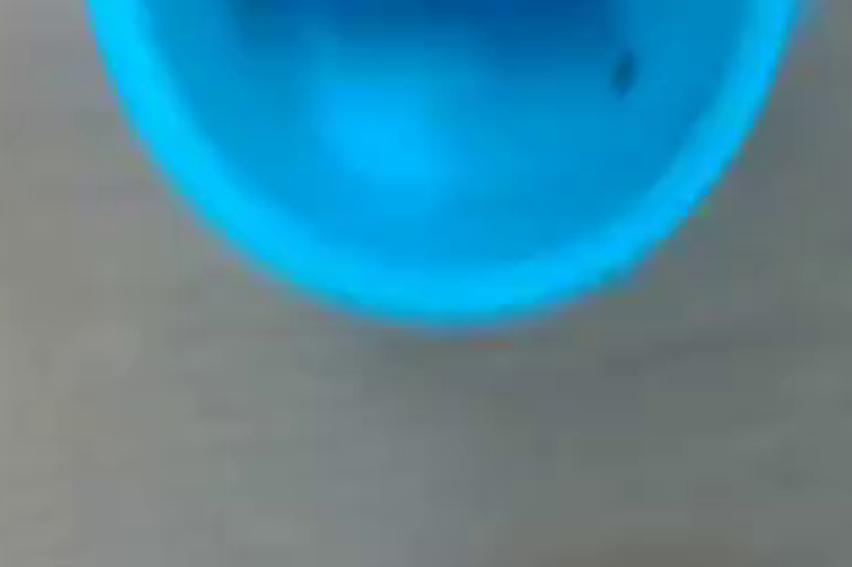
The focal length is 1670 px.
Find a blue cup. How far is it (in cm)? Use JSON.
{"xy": [442, 61], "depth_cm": 30.3}
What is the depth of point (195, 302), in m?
0.32
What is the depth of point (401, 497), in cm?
33.5
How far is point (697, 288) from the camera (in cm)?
31.8
